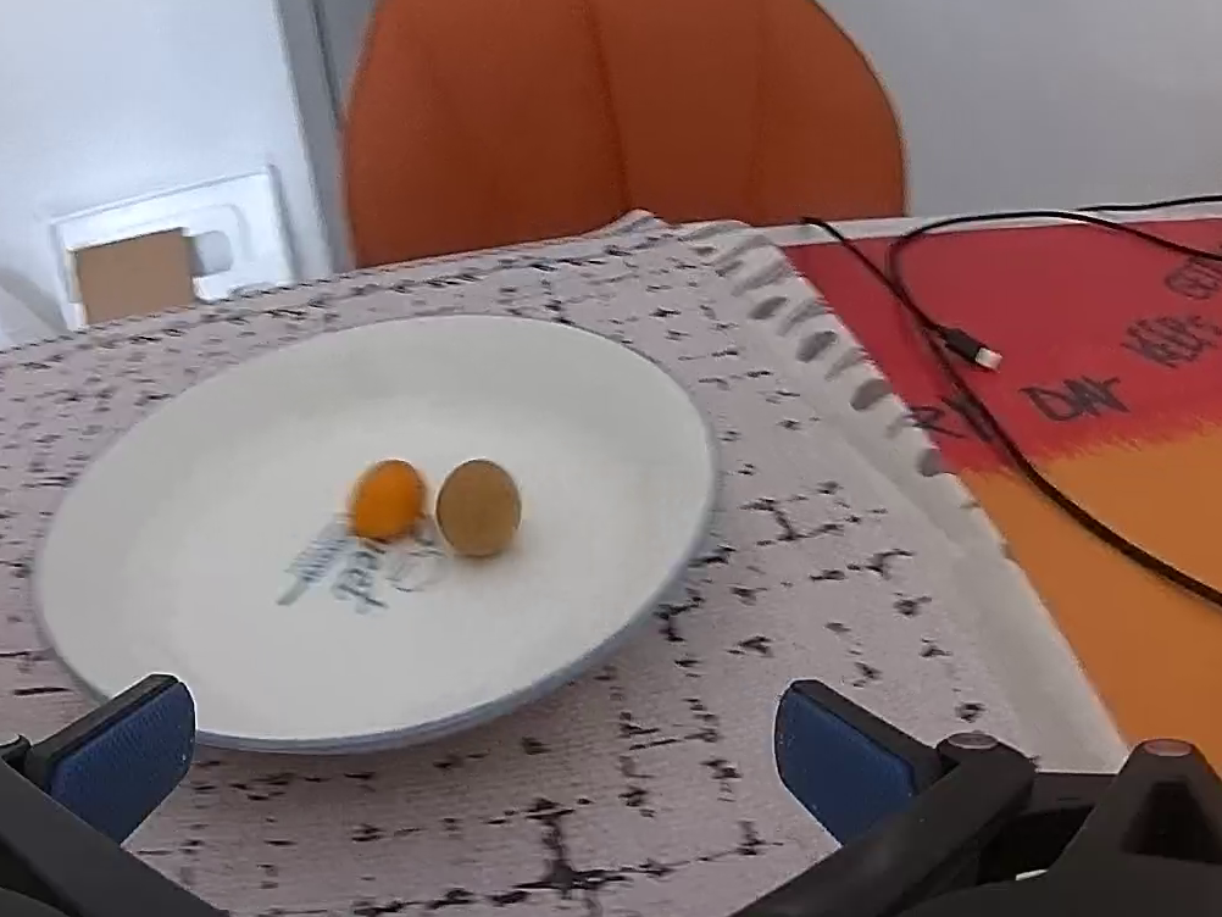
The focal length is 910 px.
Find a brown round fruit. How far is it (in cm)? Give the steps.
Pixel: (478, 507)
Edges: (478, 460), (478, 560)
Apparent span = 560 − 460 = 100 px
Actual span ≈ 3.0 cm
Depth = focal length × actual span ÷ apparent span = 910 × 3.0 ÷ 100 = 27.3 cm
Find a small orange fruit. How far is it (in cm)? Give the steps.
Pixel: (387, 496)
Edges: (383, 542), (391, 460)
Apparent span = √((391 − 383)² + (542 − 460)²) = 82 px
Actual span ≈ 2.6 cm
Depth = focal length × actual span ÷ apparent span = 910 × 2.6 ÷ 82 = 28.9 cm
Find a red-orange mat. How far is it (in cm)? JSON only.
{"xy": [1186, 442], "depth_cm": 28.3}
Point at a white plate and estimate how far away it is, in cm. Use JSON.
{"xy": [210, 503], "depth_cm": 31.1}
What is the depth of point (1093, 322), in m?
0.365
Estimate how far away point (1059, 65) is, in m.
0.768
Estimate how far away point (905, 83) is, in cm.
111.1
